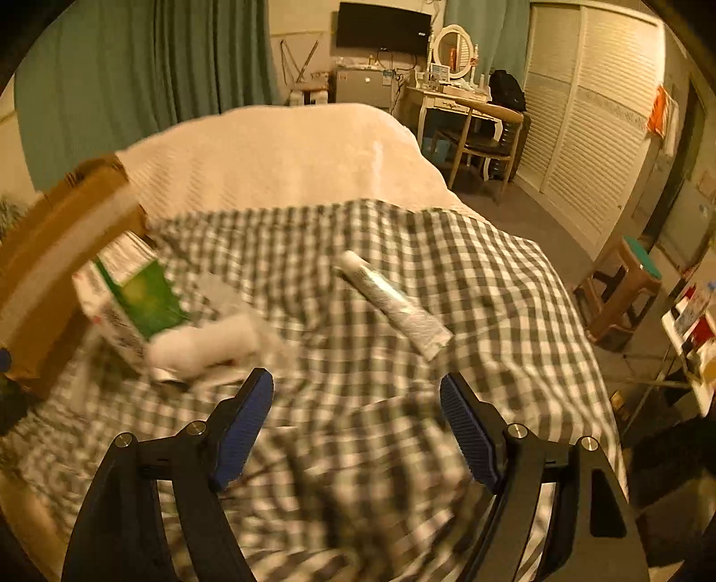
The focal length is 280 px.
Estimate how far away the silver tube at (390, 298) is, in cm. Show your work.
Physical size: about 11.7 cm
Edge pixels: (346, 253), (442, 350)
Size in the image = sqrt((442 - 346)^2 + (350 - 253)^2) = 136 px
Distance from the camera = focal length * physical size / size in the image = 280 * 11.7 / 136 = 24.1 cm
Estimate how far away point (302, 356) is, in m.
0.221
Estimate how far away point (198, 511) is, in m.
0.040
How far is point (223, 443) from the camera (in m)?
0.064
